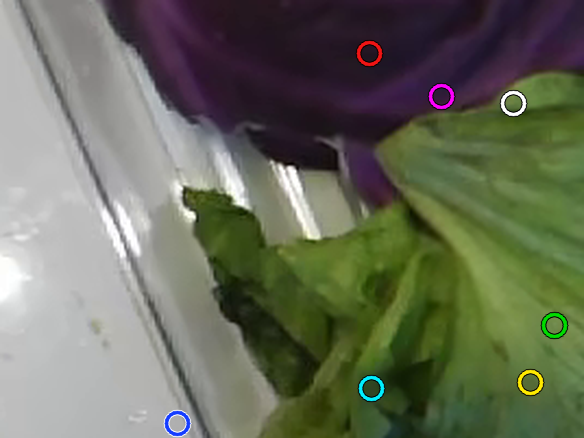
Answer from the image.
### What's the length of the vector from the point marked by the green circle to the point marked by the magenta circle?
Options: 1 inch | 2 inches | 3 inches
2 inches

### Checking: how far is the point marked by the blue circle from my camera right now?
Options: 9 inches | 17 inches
9 inches

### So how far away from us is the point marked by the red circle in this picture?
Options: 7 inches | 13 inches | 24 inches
7 inches

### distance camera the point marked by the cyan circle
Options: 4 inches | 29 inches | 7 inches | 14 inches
7 inches

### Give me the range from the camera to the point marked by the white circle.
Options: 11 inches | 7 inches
7 inches

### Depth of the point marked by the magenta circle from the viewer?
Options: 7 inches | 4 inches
7 inches

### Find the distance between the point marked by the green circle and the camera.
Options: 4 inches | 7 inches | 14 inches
7 inches

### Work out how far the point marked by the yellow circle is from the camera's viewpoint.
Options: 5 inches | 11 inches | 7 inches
7 inches

